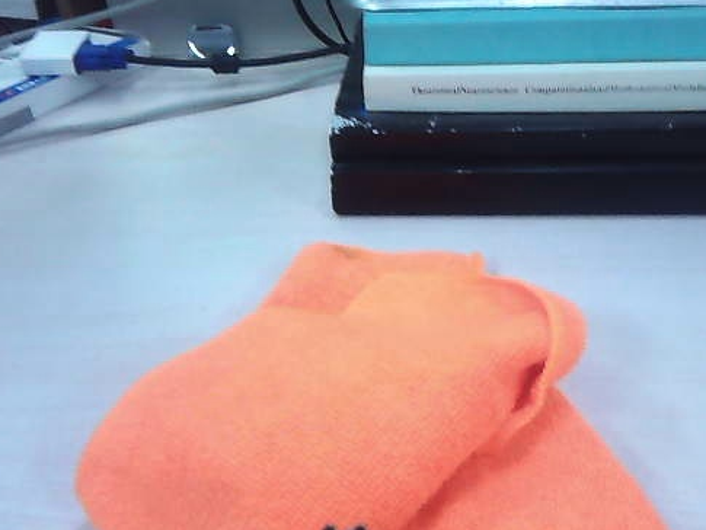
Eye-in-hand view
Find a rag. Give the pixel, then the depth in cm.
[383, 471], 19 centimeters
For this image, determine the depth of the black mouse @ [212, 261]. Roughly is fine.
I don't see the black mouse anywhere in the frame.
